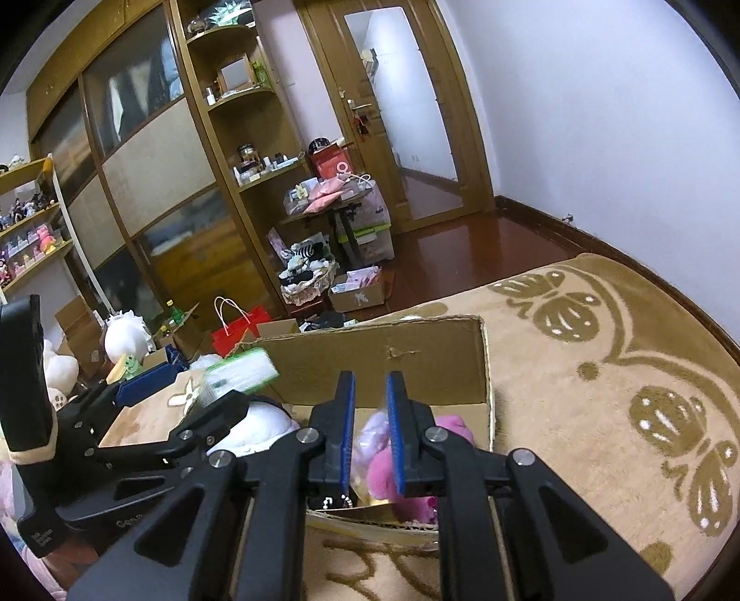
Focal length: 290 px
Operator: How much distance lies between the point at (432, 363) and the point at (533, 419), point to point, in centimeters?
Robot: I get 11.0 cm.
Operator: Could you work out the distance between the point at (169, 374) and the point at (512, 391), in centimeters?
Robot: Looks like 31.3 cm.
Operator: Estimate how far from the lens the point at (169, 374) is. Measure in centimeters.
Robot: About 19.3 cm from the camera.
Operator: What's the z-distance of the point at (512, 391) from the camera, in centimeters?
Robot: Looks like 24.4 cm.
